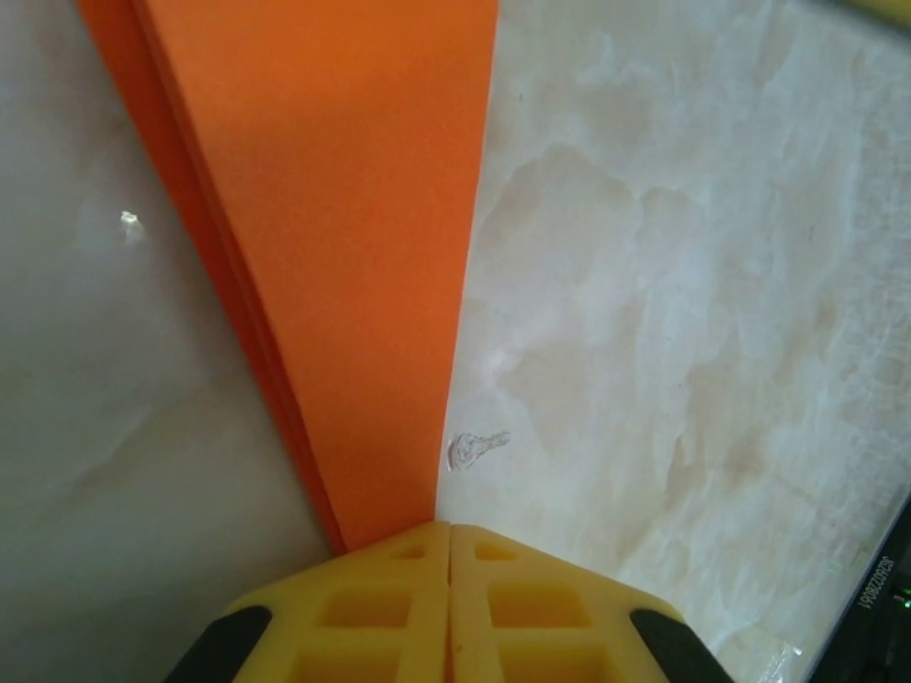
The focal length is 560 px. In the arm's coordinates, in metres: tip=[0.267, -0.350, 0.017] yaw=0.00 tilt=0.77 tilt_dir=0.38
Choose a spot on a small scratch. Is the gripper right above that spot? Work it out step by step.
Small scratch: pixel (477, 448)
Where the gripper would land: (442, 545)
Offset right in the image ~ 0.007 m
Offset up in the image ~ 0.016 m
Image right, in the arm's axes = (cos(yaw), sin(yaw)) = (cos(0.00), sin(0.00)) = (1.000, 0.000)
Image up, in the arm's axes = (-sin(yaw), cos(yaw)) = (0.000, 1.000)
Move = offset right * image right + offset up * image up = 0.007 * (1.000, 0.000) + 0.016 * (0.000, 1.000) = (0.007, 0.016) m
New position = tip + move = (0.267, -0.350) + (0.007, 0.016) = (0.274, -0.334) m
Distance to move = sqrt(0.007**2 + 0.016**2) = 0.017 m
Lined up (within 0.02 m)? 0.017 < 0.02, so yes
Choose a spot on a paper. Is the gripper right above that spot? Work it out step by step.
Paper: pixel (342, 256)
Where the gripper would land: (442, 545)
Offset right in the image ~ -0.020 m
Offset up in the image ~ 0.049 m
Image right, in the arm's axes = (cos(yaw), sin(yaw)) = (cos(0.00), sin(0.00)) = (1.000, 0.000)
Image up, in the arm's axes = (-sin(yaw), cos(yaw)) = (0.000, 1.000)
Move = offset right * image right + offset up * image up = -0.020 * (1.000, 0.000) + 0.049 * (0.000, 1.000) = (-0.020, 0.049) m
New position = tip + move = (0.267, -0.350) + (-0.020, 0.049) = (0.247, -0.301) m
Distance to move = sqrt((-0.020)**2 + 0.049**2) = 0.053 m
Lined up (within 0.02 m)? 0.053 >= 0.02, so no
